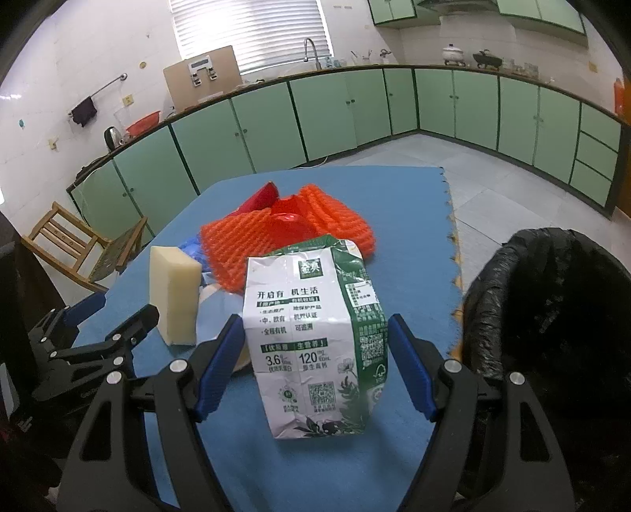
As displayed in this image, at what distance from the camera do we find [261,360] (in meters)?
0.108

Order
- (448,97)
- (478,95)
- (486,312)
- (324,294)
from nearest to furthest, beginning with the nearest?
(324,294) < (486,312) < (478,95) < (448,97)

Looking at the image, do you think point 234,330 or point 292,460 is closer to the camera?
point 234,330

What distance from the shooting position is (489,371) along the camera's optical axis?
0.125m

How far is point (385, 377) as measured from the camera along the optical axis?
0.108 m

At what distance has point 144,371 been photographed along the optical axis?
198 millimetres

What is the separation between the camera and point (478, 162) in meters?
1.475

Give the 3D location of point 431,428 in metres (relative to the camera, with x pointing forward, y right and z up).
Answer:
(0.121, 0.078, -0.117)

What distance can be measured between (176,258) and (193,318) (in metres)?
0.060

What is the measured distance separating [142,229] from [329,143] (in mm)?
1489

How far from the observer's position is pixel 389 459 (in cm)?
11.3

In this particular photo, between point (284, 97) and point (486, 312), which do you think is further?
point (284, 97)

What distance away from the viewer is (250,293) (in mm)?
125

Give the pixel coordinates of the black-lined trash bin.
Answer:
(552, 315)

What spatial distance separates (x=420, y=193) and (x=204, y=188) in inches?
60.76

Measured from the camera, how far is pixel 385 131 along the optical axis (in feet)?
6.412

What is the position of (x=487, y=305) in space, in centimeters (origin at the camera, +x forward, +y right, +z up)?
(16.1, 14.0, -4.0)

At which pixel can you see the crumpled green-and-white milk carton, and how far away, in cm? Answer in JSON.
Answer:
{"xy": [316, 347], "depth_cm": 10.7}

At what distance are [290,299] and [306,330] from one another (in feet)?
0.067
